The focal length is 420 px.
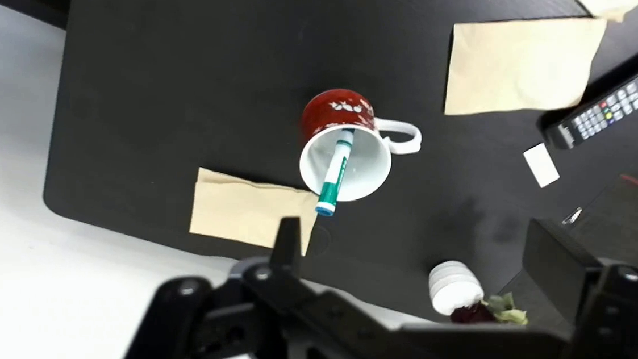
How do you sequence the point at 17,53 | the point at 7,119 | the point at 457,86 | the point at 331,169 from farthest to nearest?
the point at 17,53
the point at 7,119
the point at 457,86
the point at 331,169

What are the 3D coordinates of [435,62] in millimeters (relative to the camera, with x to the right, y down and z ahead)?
(130, -131, 463)

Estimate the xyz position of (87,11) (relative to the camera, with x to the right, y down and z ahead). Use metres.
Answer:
(-0.228, -0.166, 0.423)

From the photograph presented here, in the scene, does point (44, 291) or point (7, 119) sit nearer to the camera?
point (44, 291)

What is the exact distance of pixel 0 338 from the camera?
0.56 metres

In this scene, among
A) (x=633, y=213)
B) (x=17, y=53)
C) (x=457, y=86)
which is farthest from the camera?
(x=633, y=213)

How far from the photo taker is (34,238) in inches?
25.78

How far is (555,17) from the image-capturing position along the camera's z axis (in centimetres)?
44.2

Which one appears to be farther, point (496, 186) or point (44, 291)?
point (44, 291)

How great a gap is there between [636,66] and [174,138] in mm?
546

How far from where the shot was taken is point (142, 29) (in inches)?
17.06

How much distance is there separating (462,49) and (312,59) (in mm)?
165

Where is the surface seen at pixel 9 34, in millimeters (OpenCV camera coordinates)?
(-666, -312, 929)

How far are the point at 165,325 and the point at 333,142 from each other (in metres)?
0.37

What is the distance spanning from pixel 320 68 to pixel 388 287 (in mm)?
377

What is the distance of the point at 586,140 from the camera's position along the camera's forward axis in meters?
0.50

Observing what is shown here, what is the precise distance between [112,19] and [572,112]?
1.699ft

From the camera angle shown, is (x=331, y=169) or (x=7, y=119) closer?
(x=331, y=169)

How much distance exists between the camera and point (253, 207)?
0.56 meters

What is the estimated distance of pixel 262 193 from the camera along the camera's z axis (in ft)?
1.79

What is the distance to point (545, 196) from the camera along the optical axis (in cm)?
57.7

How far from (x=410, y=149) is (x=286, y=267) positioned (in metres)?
0.39

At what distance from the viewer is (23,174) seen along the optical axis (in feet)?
2.37
